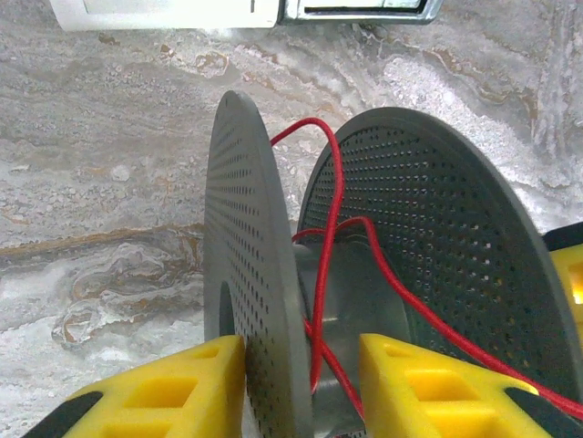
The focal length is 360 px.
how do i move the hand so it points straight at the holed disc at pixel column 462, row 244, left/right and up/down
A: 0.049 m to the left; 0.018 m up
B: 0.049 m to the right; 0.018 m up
B
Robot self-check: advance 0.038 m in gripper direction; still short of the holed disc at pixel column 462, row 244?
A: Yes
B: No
B
